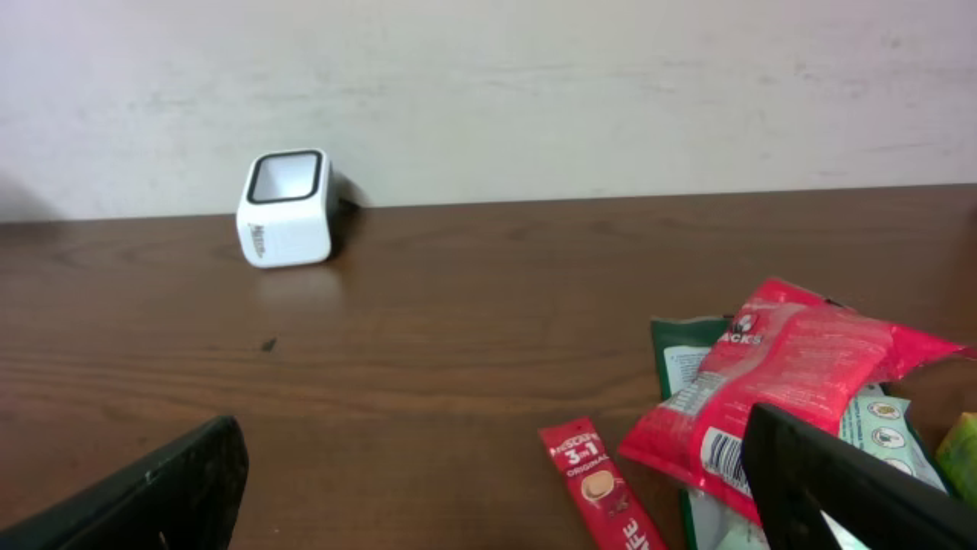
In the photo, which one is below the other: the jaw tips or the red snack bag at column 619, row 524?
The red snack bag at column 619, row 524.
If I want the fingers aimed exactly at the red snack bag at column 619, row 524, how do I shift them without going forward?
6.5 cm to the right, then 14.1 cm down.
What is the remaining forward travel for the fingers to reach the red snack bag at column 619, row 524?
Approximately 9.7 cm.
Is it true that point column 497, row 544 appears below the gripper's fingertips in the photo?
Yes.
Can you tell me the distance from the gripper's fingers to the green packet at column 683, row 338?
Approximately 31.3 cm.
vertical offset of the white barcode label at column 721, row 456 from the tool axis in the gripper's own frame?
10.2 cm down.
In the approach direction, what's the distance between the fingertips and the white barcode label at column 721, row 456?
Approximately 10.2 cm.
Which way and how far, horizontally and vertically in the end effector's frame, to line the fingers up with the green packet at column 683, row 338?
14.7 cm to the right, then 12.7 cm down.
